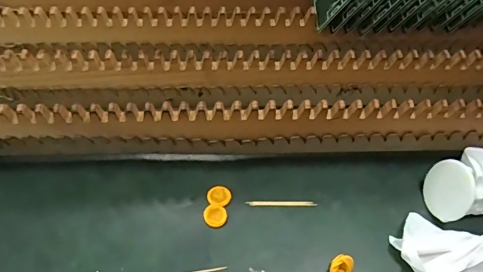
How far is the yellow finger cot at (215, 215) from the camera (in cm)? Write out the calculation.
Edge pixels: (202, 216), (227, 216)
Actual size ≈ 2.2 cm
Size in the image = 227 − 202 = 25 px
Focal length ≈ 390 px
Distance = focal length × actual size ÷ size in the image = 390 × 2.2 ÷ 25 = 34.3 cm
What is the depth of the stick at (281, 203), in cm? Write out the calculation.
Edge pixels: (245, 203), (316, 203)
Actual size ≈ 6.4 cm
Size in the image = 316 − 245 = 71 px
Distance = focal length × actual size ÷ size in the image = 390 × 6.4 ÷ 71 = 35.2 cm
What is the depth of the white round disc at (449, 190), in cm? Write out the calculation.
Edge pixels: (449, 159), (449, 222)
Actual size ≈ 5.5 cm
Size in the image = 222 − 159 = 63 px
Distance = focal length × actual size ÷ size in the image = 390 × 5.5 ÷ 63 = 34.0 cm
